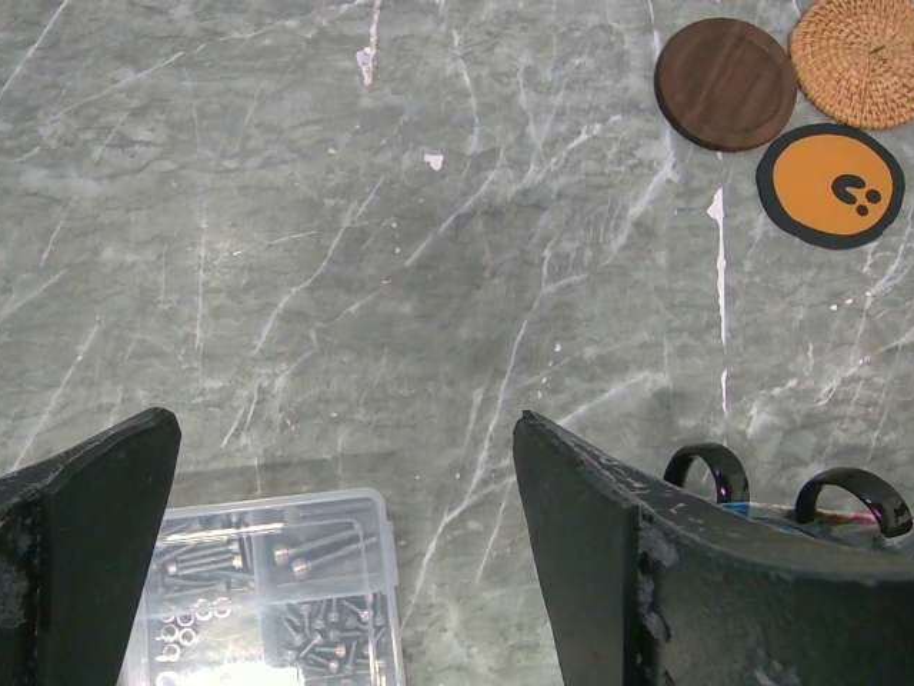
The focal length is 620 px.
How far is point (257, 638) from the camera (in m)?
0.311
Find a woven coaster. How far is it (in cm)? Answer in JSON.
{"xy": [866, 43], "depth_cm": 39.4}
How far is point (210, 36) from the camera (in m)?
0.391
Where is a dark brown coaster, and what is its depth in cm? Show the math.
Pixel: (723, 70)
Opposite edges: (661, 52), (789, 116)
Apparent span = √((789 − 661)² + (116 − 52)²) = 143 px
Actual span ≈ 9.0 cm
Depth = focal length × actual span / apparent span = 620 × 9.0 / 143 = 39.0 cm
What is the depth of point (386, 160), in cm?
38.1
